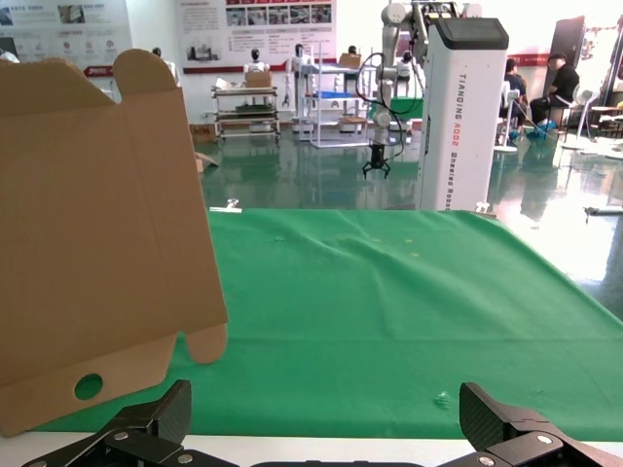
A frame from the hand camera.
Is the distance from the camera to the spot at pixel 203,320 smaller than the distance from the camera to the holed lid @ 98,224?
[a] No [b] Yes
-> [a]
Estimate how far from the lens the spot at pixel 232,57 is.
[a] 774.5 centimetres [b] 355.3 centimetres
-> [b]
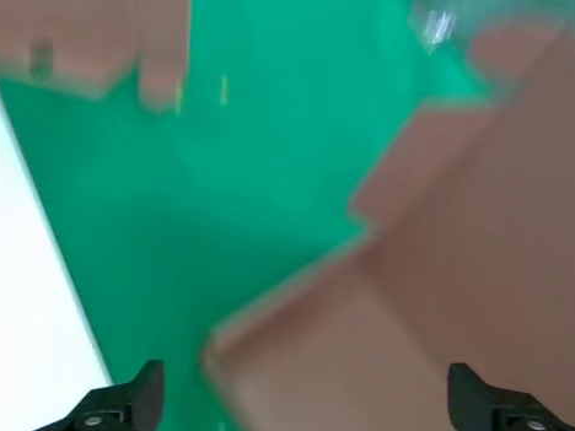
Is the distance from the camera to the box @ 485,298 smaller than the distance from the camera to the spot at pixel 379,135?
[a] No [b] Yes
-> [b]
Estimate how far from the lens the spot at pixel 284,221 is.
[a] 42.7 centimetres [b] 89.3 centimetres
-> [a]
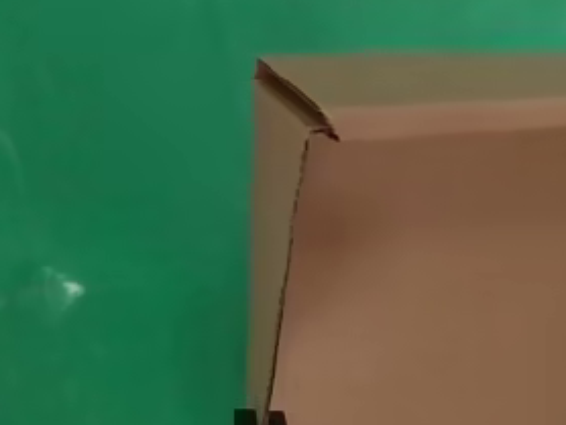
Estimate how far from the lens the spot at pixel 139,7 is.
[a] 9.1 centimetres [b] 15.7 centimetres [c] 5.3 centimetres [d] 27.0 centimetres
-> [d]
